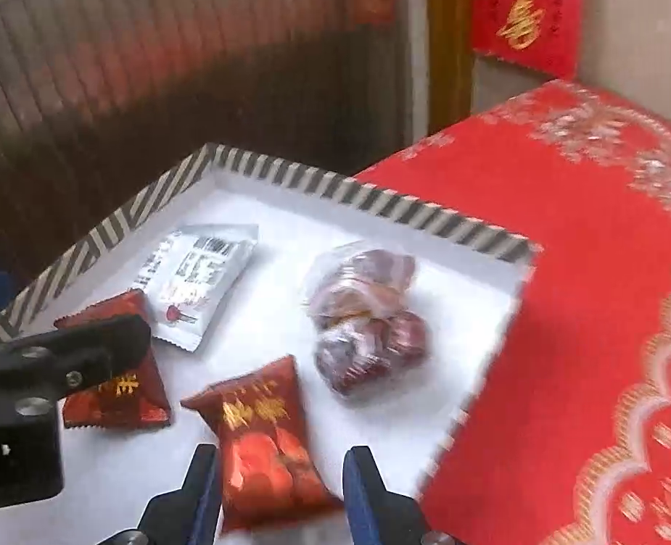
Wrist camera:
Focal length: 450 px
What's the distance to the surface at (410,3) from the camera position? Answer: 55.2 centimeters
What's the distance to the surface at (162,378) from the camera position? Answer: 20.1 centimeters
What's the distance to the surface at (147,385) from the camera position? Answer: 18.5 centimeters
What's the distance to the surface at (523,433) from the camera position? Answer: 17.6 centimeters
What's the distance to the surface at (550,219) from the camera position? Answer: 28.3 centimeters
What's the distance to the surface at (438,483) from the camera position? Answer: 16.2 centimeters
